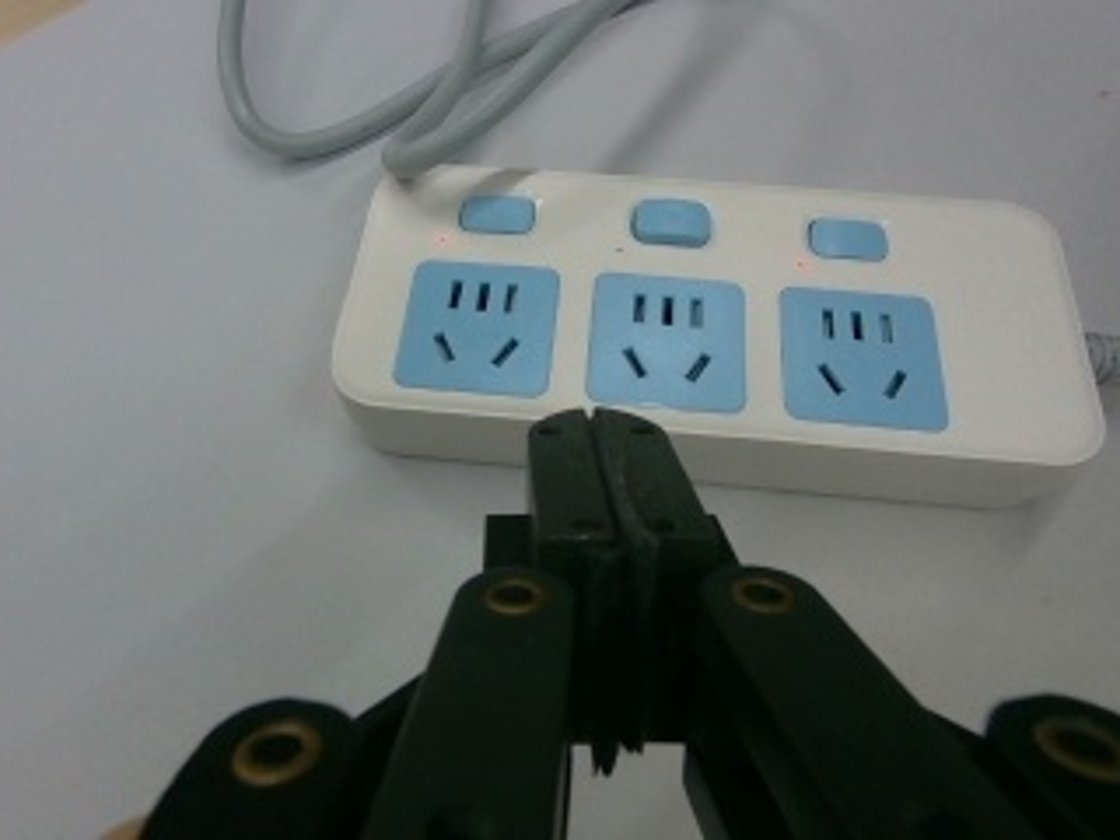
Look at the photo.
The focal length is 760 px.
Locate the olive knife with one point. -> The camera can't see the olive knife from here.
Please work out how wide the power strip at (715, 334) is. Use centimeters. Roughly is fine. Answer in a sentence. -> The power strip at (715, 334) is roughly 7 cm across.
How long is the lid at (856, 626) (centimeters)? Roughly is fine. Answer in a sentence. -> I don't see the lid anywhere in the frame.
